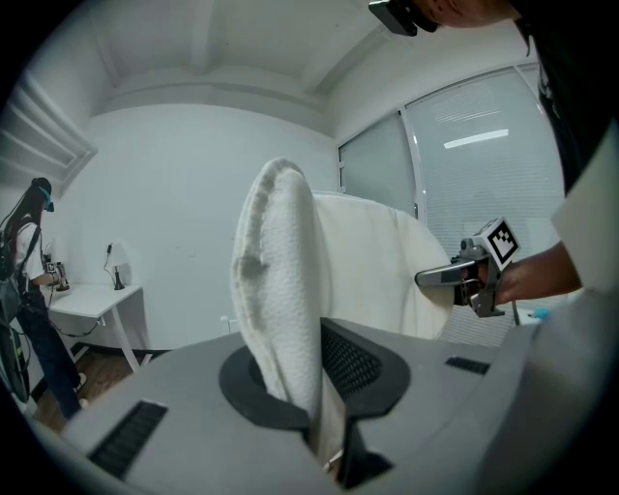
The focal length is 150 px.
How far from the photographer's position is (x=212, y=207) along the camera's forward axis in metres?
1.163

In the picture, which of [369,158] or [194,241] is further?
[369,158]

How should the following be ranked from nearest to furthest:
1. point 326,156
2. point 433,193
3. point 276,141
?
point 433,193
point 276,141
point 326,156

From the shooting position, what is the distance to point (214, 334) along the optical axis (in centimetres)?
119.2

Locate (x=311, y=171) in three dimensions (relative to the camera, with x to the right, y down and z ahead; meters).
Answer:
(0.035, -0.905, 1.629)

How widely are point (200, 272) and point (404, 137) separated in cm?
222.6

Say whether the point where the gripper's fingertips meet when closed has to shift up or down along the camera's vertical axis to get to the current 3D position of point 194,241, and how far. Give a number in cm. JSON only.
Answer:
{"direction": "up", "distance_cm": 10.6}

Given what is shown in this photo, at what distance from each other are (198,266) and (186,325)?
616 millimetres

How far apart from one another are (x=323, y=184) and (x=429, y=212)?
47.20 inches

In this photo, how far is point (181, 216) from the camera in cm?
103.3

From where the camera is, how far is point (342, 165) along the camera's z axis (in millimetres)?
1736

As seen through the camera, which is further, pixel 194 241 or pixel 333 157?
pixel 333 157

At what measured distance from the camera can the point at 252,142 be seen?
128.3 cm

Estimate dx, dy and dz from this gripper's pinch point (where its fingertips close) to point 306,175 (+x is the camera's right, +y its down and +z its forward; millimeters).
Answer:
(-41, -889, 1486)

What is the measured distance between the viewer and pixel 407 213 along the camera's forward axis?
1098 mm

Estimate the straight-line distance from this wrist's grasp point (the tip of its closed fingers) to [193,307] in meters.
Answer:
1.563

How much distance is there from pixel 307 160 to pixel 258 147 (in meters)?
0.575

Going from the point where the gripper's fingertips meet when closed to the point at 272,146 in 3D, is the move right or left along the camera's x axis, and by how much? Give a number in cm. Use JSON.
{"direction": "left", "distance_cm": 40.8}

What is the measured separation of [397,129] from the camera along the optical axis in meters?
1.045

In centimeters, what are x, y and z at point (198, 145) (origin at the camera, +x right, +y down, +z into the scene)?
(-105.8, -97.9, 103.3)

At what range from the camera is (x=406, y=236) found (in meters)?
0.215

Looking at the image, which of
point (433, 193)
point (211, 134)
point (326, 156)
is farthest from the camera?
point (326, 156)

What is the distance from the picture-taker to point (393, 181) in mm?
1184

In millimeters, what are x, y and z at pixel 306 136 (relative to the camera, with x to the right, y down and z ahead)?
(-35, -1380, 1568)

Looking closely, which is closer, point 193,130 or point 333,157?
point 193,130

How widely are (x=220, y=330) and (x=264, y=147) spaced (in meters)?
1.956

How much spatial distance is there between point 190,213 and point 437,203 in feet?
6.733
